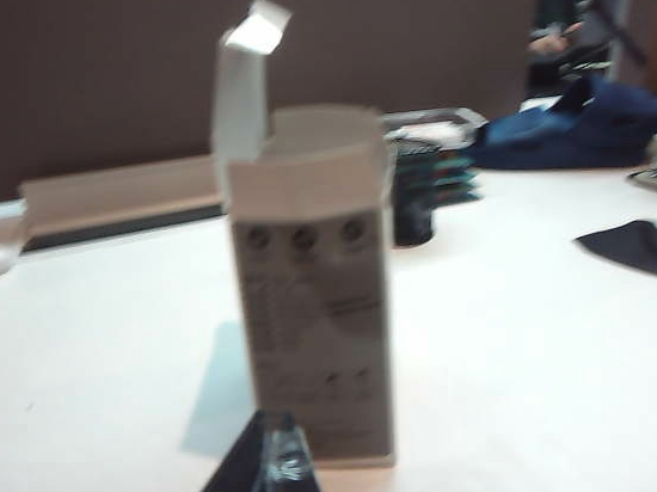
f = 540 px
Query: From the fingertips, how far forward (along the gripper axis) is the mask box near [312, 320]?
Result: 0.152 metres
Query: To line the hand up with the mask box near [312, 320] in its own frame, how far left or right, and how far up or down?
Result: right by 0.002 metres, then down by 0.103 metres
